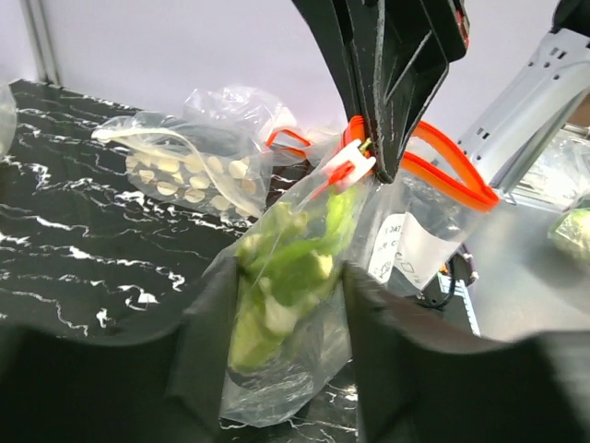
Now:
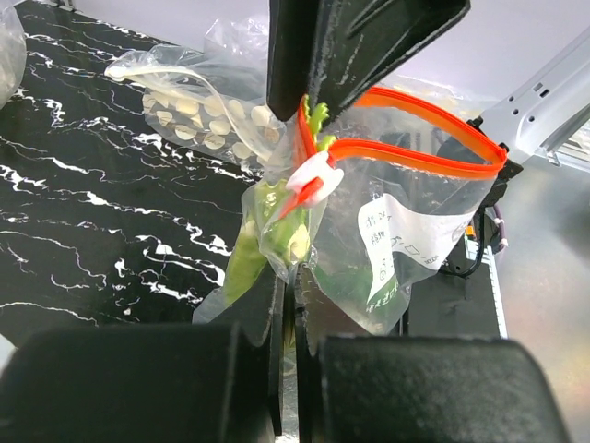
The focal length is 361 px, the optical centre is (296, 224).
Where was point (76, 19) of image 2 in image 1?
[63, 95]
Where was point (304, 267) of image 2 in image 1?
moved
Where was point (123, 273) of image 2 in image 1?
[104, 323]
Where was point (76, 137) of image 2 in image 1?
[61, 197]
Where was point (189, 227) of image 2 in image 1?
[171, 276]
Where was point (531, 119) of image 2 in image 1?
[478, 158]
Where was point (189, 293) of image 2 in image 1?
hidden
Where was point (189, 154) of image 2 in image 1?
[170, 208]
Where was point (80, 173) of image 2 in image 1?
[64, 230]
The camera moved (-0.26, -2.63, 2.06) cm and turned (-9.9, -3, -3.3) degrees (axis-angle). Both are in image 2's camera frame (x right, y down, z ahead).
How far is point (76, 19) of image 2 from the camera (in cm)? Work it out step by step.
Match in image 1: (63, 95)
Lens distortion: small
With the camera's turn undone = (63, 95) rotated by (9.9, 3, 3.3) degrees = (81, 11)
Parallax in y = 11 - 19 = -8 px, too small to triangulate
Estimated depth: about 64.8 cm
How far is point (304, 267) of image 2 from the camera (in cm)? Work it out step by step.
Match in image 1: it moved, so can't triangulate
Estimated depth: about 13.2 cm
